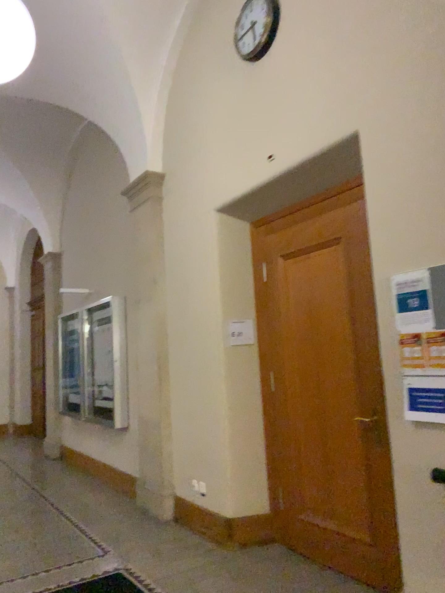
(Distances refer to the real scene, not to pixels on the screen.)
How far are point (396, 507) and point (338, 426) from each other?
2.69 feet

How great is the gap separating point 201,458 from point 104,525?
1.07 meters

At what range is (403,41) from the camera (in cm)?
254

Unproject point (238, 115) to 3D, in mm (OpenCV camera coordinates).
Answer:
(133, -1343, 3807)

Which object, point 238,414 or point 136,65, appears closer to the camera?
point 238,414

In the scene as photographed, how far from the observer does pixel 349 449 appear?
3184 mm

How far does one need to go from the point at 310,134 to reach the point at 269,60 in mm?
783

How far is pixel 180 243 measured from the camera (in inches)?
180

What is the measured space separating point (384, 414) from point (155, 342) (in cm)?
264

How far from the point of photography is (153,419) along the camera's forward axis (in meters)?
4.80

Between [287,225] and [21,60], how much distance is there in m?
2.09

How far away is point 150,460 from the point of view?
477 cm

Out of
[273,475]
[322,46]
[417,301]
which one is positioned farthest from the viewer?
[273,475]

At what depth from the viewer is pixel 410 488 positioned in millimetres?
2428

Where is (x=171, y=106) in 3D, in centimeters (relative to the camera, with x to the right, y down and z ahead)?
(-49, -178, 480)

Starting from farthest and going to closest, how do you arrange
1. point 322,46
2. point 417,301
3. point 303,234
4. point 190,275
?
point 190,275 → point 303,234 → point 322,46 → point 417,301

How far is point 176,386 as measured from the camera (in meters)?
4.55

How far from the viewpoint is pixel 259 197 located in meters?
3.74

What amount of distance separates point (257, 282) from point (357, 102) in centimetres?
169

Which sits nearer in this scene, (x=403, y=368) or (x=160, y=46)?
(x=403, y=368)

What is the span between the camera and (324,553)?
10.9 feet

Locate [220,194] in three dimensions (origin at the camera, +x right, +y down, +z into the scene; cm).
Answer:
(-1, -78, 402)

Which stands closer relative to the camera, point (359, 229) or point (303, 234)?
point (359, 229)
